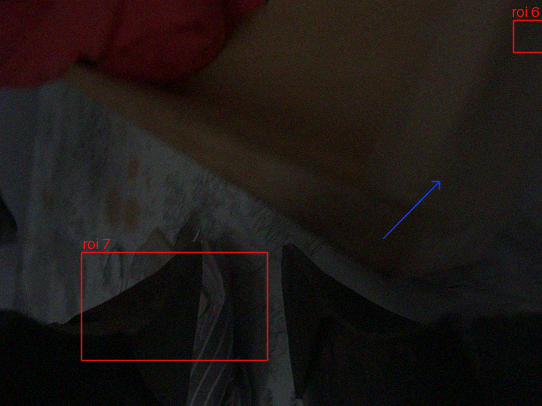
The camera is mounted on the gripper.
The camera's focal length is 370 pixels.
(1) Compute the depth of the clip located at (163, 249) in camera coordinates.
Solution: 25.2 centimetres
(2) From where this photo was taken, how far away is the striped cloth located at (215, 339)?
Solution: 18.1 centimetres
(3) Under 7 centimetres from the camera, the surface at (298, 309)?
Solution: no
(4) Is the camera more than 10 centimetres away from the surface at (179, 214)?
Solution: yes
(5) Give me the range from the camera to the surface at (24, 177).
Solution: 62.9 centimetres
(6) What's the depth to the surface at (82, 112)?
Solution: 39.3 centimetres
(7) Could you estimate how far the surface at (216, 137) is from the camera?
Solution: 11.5 centimetres
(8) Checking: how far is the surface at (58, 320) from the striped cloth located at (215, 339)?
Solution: 38.5 centimetres
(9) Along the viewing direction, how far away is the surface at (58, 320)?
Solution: 45.9 centimetres
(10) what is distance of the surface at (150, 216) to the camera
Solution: 26.7 centimetres
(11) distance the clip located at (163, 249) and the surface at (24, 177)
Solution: 53.4 centimetres
